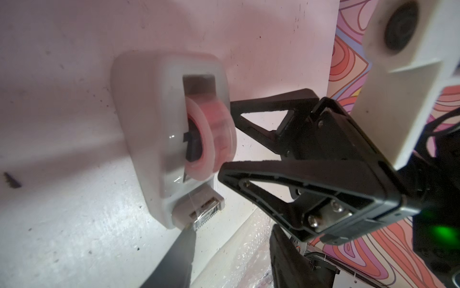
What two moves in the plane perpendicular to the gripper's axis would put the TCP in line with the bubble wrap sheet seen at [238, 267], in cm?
It's 1.4 cm to the right and 21.3 cm down in the gripper's frame.

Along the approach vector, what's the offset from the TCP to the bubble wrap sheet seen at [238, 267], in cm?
Something like 9.1 cm.

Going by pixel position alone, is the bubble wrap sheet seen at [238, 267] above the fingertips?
Nope.

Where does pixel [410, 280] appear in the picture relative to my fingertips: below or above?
In the picture, pixel [410, 280] is below the fingertips.

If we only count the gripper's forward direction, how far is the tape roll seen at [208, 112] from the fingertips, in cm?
Still 2.3 cm.

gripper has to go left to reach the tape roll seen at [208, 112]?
yep

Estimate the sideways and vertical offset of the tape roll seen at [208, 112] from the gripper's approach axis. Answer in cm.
The in-plane displacement from the gripper axis to the tape roll seen at [208, 112] amounts to 1.2 cm to the left and 6.2 cm up.

